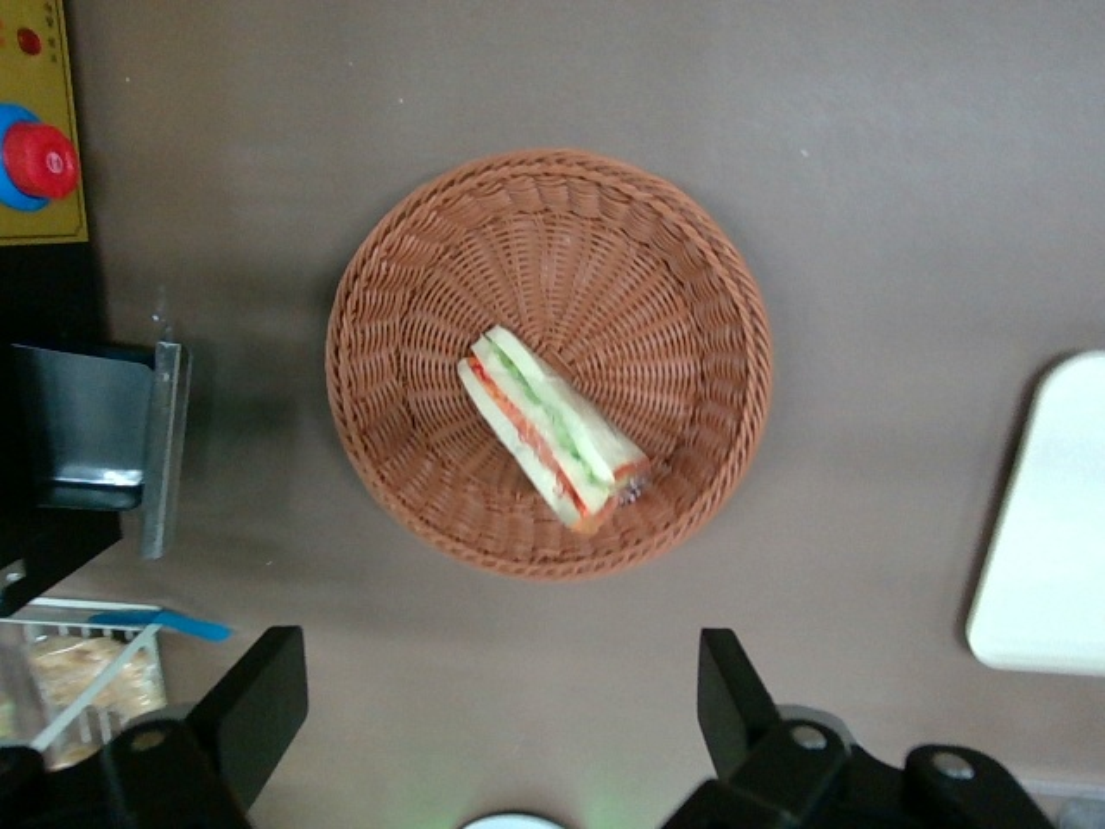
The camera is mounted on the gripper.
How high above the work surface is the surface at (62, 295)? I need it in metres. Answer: 0.049 metres
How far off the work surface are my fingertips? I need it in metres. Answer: 0.343 metres
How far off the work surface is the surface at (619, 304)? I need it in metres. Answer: 0.019 metres
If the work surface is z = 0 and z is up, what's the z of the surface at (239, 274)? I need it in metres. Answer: 0.000 metres
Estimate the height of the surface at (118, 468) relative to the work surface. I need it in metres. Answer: 0.075 metres
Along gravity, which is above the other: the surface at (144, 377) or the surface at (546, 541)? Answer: The surface at (144, 377)
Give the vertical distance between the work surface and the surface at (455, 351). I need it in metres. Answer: 0.016 metres
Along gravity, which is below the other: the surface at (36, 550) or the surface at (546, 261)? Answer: The surface at (546, 261)
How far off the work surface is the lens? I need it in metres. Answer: 0.479 metres
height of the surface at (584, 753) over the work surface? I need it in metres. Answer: 0.000 metres
